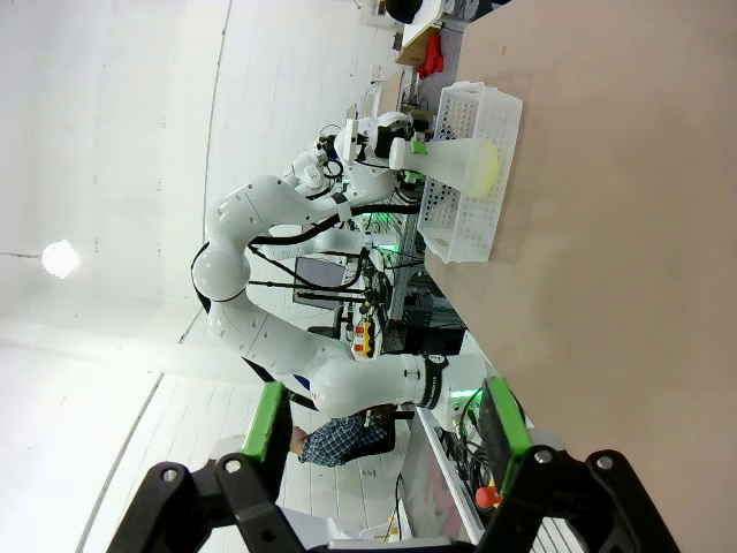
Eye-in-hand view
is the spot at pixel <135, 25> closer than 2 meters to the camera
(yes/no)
no

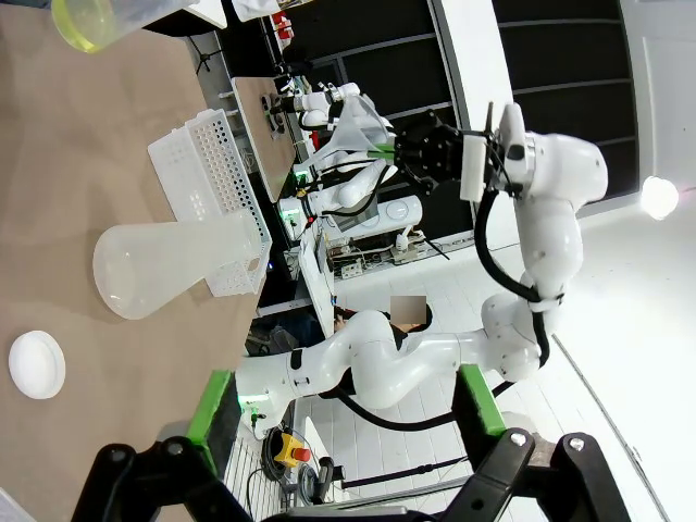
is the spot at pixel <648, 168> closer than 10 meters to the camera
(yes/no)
yes

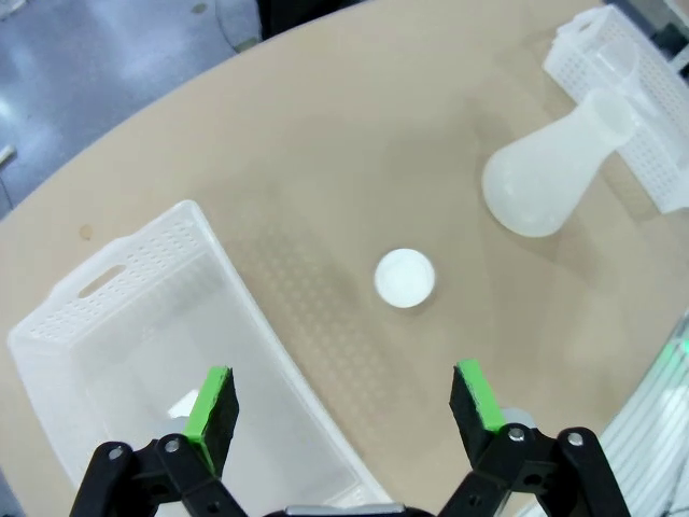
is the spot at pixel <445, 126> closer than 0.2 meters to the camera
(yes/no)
no

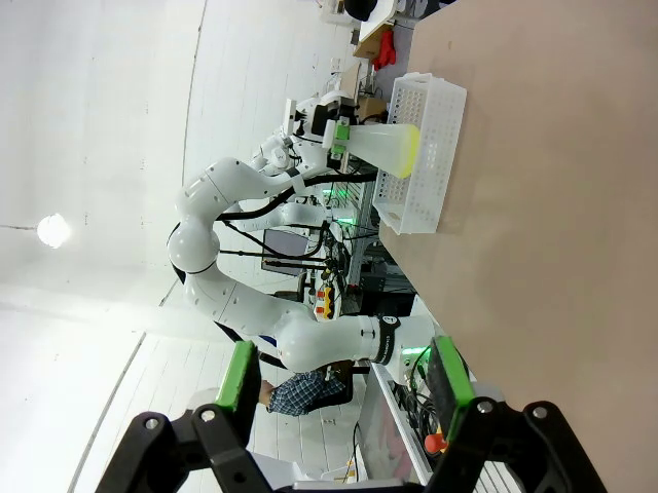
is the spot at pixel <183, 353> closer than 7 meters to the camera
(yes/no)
yes

